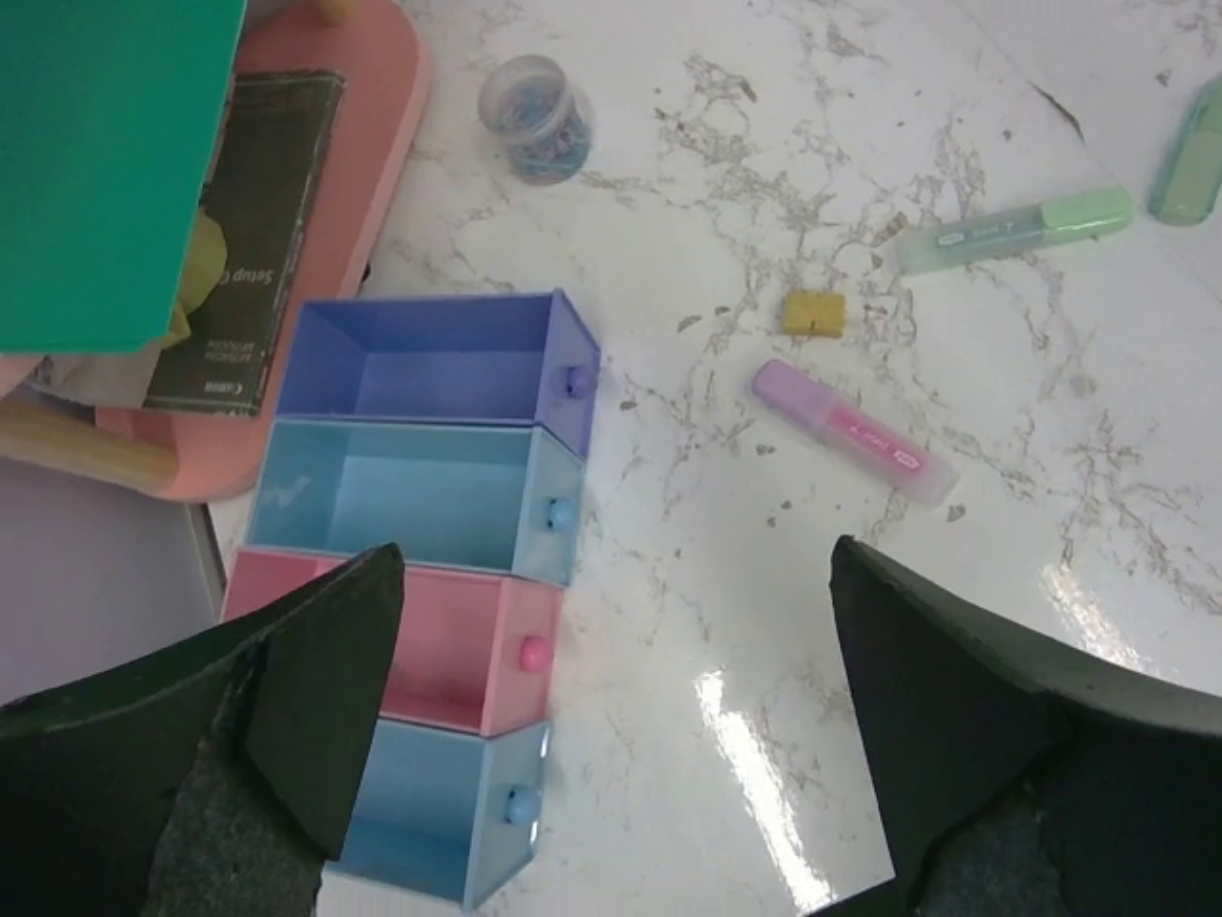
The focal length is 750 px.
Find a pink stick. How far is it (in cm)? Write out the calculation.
Pixel: (852, 434)
Edge pixels: (757, 371), (947, 492)
Apparent size = sqrt((947 - 757)**2 + (492 - 371)**2) = 225 px
Physical size ~ 11.8 cm
Depth = focal length * physical size / apparent size = 750 * 11.8 / 225 = 39.3 cm
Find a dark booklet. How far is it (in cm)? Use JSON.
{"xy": [264, 220], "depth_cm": 50.7}
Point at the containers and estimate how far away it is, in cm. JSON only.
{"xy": [411, 501], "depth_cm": 46.8}
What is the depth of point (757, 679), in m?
0.393
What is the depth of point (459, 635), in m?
0.439
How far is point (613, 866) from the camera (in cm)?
39.0
